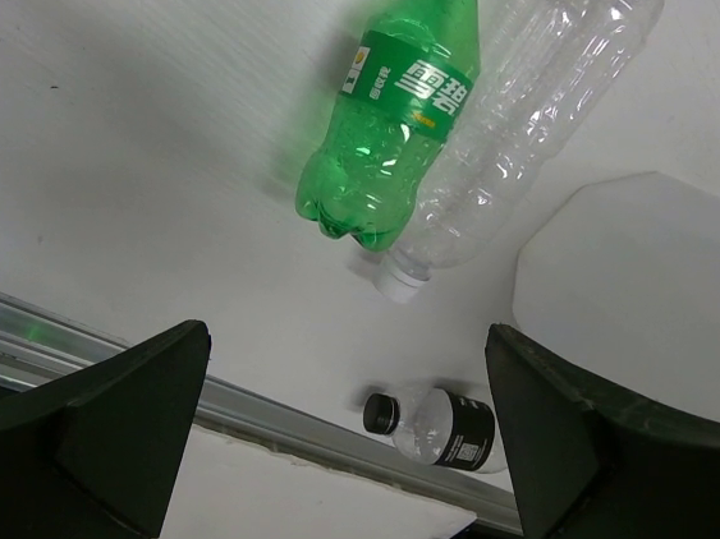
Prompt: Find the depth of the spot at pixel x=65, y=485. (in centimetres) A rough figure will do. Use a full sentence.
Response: The spot at pixel x=65, y=485 has a depth from the camera of 8 cm.

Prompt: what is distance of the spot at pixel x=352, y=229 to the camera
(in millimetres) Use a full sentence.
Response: The camera is separated from the spot at pixel x=352, y=229 by 257 mm.

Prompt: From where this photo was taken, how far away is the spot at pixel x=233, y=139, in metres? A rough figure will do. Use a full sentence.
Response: From where the picture was taken, the spot at pixel x=233, y=139 is about 0.28 m away.

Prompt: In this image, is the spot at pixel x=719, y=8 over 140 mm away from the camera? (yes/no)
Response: yes

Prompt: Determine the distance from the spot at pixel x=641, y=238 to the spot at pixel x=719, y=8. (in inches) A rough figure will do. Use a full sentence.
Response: Measured point to point, the spot at pixel x=641, y=238 and the spot at pixel x=719, y=8 are 6 in apart.

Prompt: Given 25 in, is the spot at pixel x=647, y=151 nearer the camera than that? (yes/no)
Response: yes

